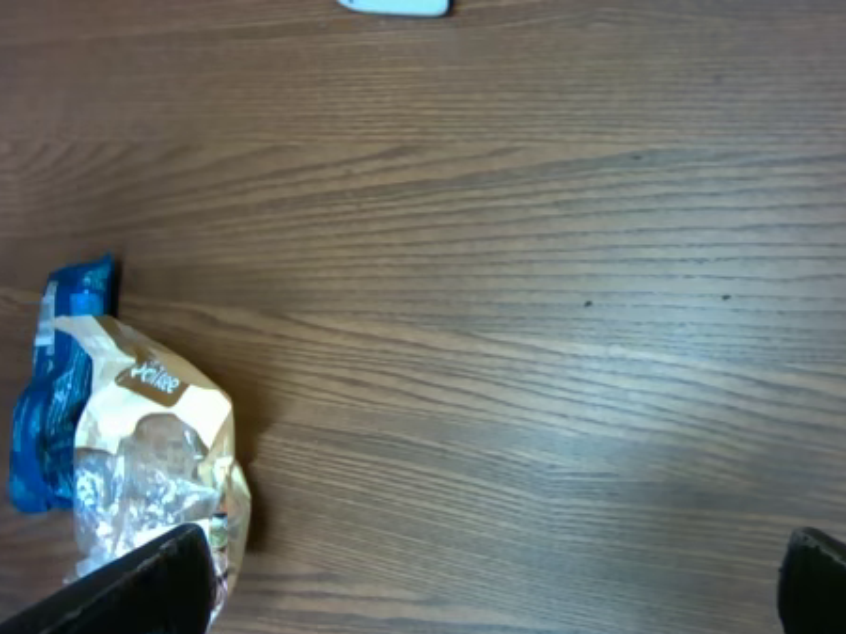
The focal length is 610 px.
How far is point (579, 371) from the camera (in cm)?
36.3
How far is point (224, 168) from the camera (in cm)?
44.9
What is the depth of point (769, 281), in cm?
33.9
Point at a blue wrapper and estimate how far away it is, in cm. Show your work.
Location: (78, 294)
Edges: (31, 512), (83, 264)
Size in the image = sqrt((83 - 31)^2 + (512 - 264)^2) = 253 px
True size: about 18.3 cm
Distance from the camera = focal length * true size / size in the image = 610 * 18.3 / 253 = 44.1 cm
